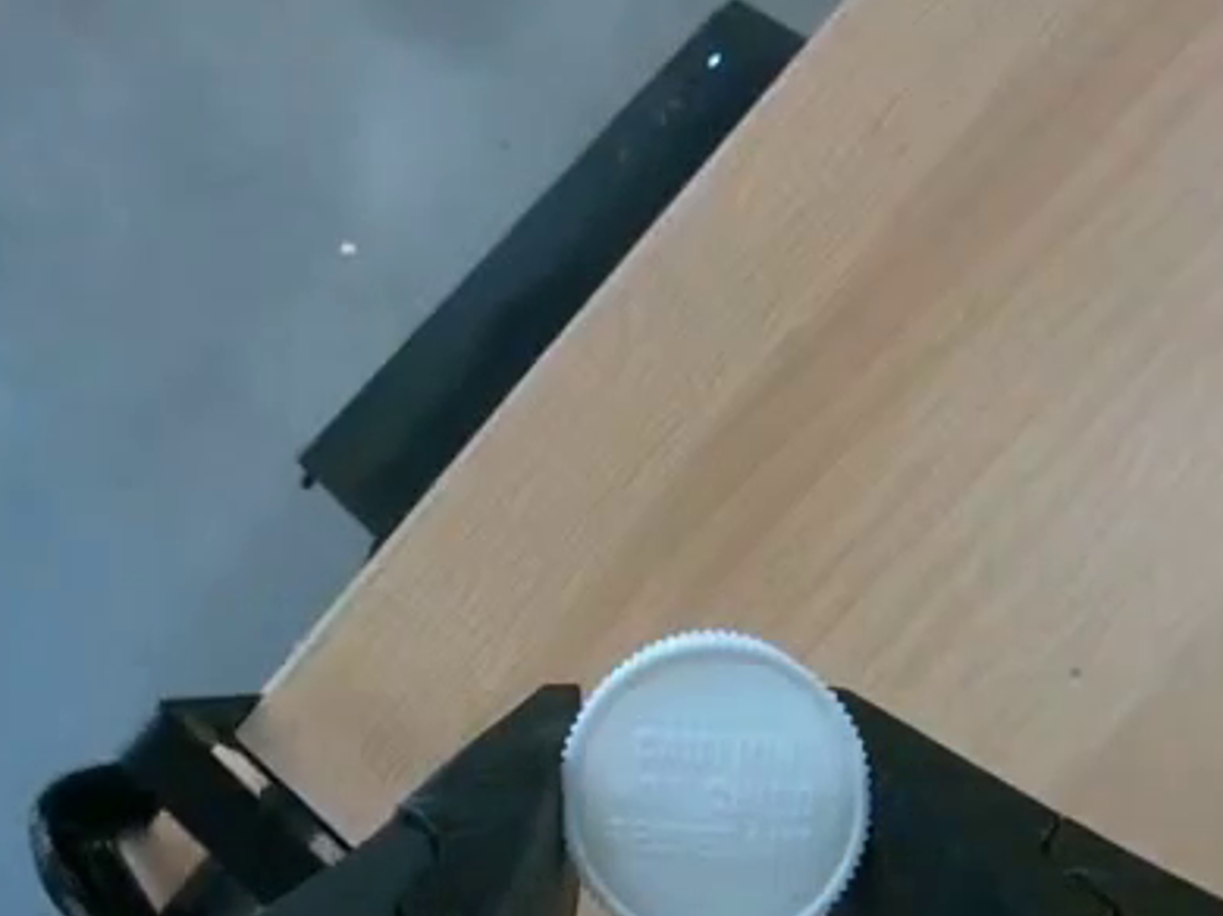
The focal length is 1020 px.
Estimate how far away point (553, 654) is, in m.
0.18
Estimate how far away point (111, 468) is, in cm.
125.8
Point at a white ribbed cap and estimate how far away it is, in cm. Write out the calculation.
Position in the image: (713, 810)
Opposite edges: (600, 902), (830, 689)
Size in the image = sqrt((830 - 600)^2 + (902 - 689)^2) = 313 px
True size ≈ 2.7 cm
Distance = focal length * true size / size in the image = 1020 * 2.7 / 313 = 8.8 cm
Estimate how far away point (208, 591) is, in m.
1.23
